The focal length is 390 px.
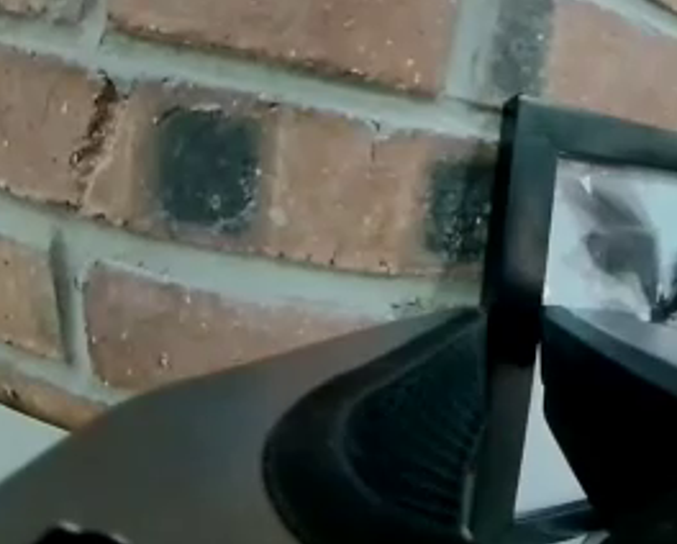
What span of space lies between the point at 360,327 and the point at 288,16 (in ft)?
0.325

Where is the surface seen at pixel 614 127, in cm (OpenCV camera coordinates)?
(8.2, -4.1, 9.2)

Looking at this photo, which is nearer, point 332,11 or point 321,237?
point 332,11

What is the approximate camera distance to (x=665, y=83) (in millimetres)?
96

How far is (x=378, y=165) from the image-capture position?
11.6 cm

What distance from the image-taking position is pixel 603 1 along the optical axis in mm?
87

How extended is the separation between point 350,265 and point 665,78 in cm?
13.6

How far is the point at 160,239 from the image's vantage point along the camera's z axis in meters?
0.129

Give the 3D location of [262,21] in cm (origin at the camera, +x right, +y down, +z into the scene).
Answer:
(-2.7, -6.8, 10.2)

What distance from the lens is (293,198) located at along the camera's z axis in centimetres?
12.1

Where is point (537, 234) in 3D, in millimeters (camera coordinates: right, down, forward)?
(60, -9, 111)

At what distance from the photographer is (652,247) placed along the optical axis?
0.340ft

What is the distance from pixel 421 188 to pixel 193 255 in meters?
0.073

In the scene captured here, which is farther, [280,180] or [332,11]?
[280,180]

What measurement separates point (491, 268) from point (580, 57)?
80 millimetres

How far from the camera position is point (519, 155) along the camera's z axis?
3.91 inches

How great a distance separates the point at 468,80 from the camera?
4.07 inches

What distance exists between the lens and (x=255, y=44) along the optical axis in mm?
104

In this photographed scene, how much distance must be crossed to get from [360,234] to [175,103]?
67mm

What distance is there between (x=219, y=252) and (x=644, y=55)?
0.534 ft

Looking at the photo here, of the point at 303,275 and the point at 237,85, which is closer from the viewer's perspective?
the point at 237,85
